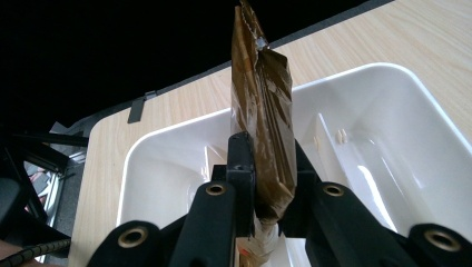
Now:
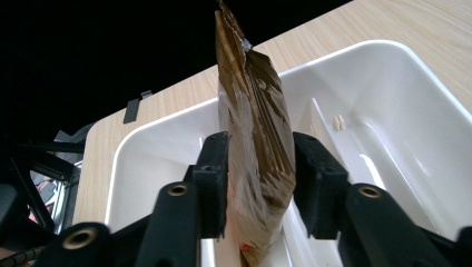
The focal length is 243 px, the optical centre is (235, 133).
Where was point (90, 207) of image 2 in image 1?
[93, 205]
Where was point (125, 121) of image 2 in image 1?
[129, 121]
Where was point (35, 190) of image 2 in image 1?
[28, 181]
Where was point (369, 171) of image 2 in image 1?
[366, 183]
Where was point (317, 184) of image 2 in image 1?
on the gripper
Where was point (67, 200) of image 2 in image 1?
[60, 193]
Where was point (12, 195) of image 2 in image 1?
[15, 190]
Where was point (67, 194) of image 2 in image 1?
[61, 186]
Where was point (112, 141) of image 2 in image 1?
[117, 140]
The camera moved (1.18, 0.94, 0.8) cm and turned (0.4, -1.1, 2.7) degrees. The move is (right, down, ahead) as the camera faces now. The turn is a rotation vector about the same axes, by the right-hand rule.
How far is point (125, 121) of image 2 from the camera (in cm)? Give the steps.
Match in image 1: (129, 121)
Lens distortion: small
Without the rotation = (129, 121) rotated by (-0.4, 1.1, -2.7) degrees = (134, 128)
Parallax in x = 134 - 125 = 9 px, too small to triangulate
Depth by eye ≈ 37.5 cm
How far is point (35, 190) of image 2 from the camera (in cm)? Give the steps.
Match in image 1: (28, 181)
Lens distortion: small
Without the rotation = (28, 181) rotated by (-0.4, 1.1, -2.7) degrees = (38, 191)
Parallax in x = 38 - 35 = 3 px, too small to triangulate
Depth by eye ≈ 114.7 cm
